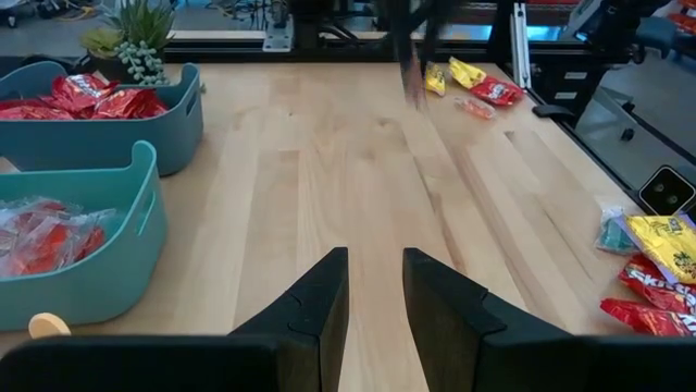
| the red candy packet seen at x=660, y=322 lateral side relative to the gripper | right |
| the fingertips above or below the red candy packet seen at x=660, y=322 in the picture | above |
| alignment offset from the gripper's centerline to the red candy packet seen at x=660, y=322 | right: 21 centimetres and down: 11 centimetres |
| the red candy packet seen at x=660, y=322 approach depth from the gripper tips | 10 centimetres |
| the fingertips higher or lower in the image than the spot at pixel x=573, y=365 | higher |
